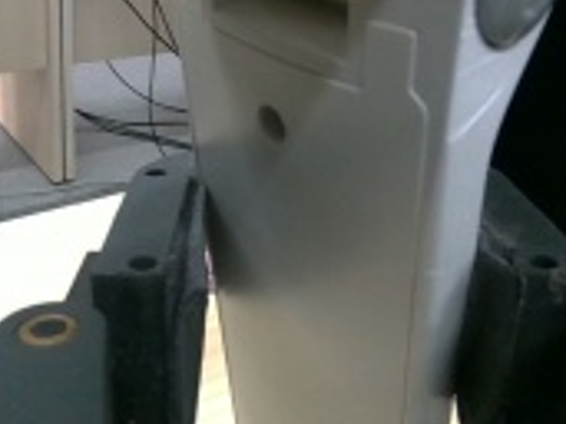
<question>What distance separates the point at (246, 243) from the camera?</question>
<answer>about 0.085 meters</answer>
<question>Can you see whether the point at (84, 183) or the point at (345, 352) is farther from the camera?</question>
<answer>the point at (84, 183)</answer>
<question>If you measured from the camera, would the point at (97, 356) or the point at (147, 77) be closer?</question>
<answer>the point at (97, 356)</answer>
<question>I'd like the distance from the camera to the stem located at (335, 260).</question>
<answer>about 0.074 meters</answer>
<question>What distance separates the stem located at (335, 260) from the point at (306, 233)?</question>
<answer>about 0.004 meters</answer>
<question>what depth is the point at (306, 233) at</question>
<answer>about 0.075 meters</answer>
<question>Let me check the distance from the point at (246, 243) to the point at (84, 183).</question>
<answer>about 1.859 meters</answer>
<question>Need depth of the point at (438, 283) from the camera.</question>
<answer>about 0.068 meters</answer>
